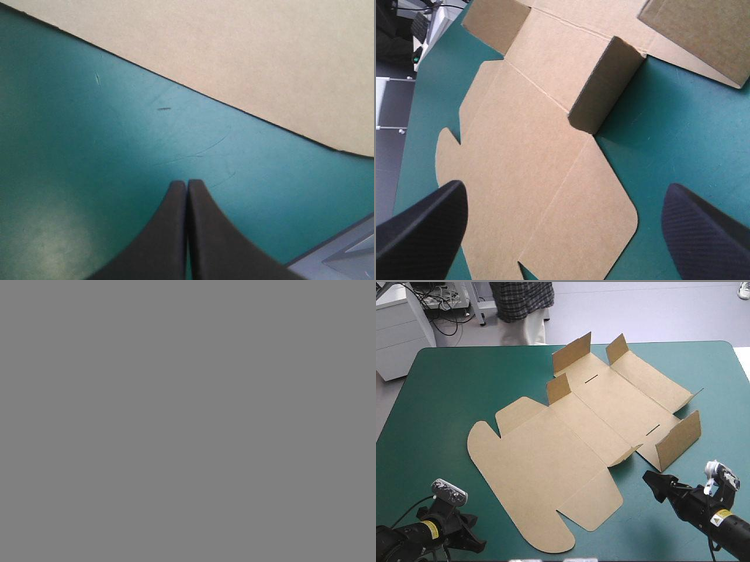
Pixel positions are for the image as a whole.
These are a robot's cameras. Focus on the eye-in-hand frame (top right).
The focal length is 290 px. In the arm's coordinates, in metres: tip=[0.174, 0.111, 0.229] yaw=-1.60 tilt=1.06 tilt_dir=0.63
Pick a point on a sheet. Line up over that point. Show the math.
Sheet: at (528, 116)
Where the gripper would land: (708, 225)
Gap right in the image ≈ -0.225 m
Gap up in the image ≈ 0.160 m
Image right, in the arm's axes = (cos(yaw), sin(yaw)) = (cos(-1.60), sin(-1.60)) = (-0.029, -1.000)
Image up, in the arm's axes = (-sin(yaw), cos(yaw)) = (1.000, -0.029)
Move = gap right × image right + gap up × image up = -0.225 × (-0.029, -1.000) + 0.160 × (1.000, -0.029) = (0.167, 0.220) m
Goal = tip + move = (0.174, 0.111) + (0.167, 0.220) = (0.341, 0.331) m
Distance to move = √(0.167² + 0.220²) = 0.276 m
Already lined up (within 0.02 m)? 0.276 ≥ 0.02, so no
